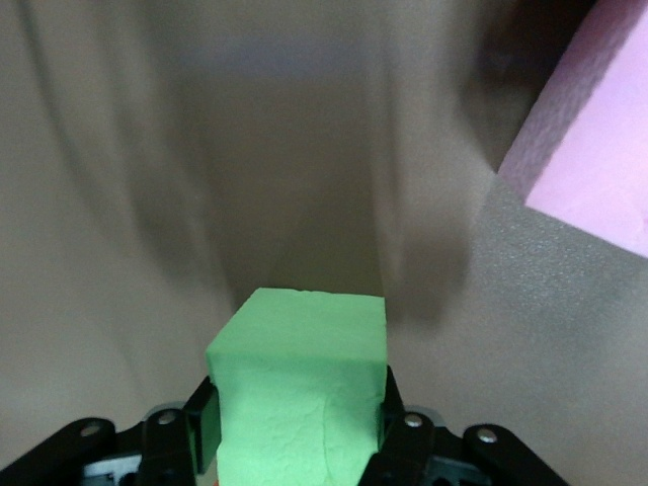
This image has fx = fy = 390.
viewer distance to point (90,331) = 9 in
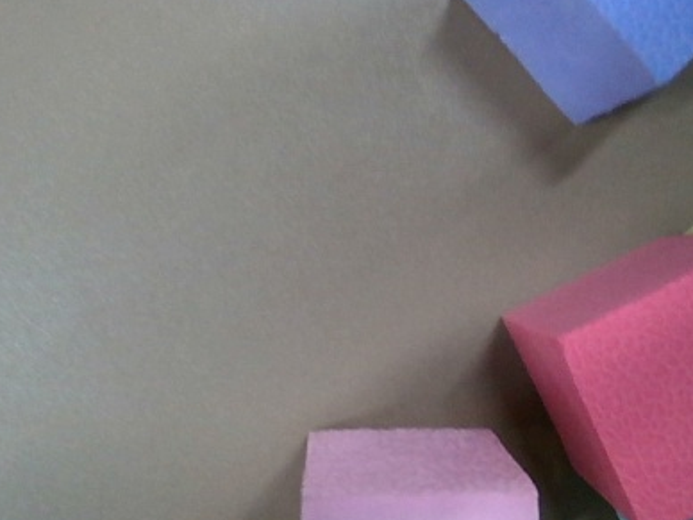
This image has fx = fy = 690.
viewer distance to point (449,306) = 9 in
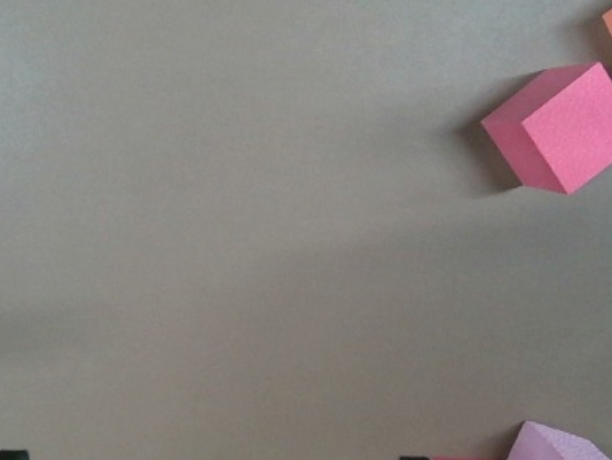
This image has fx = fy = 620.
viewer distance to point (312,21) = 17 in
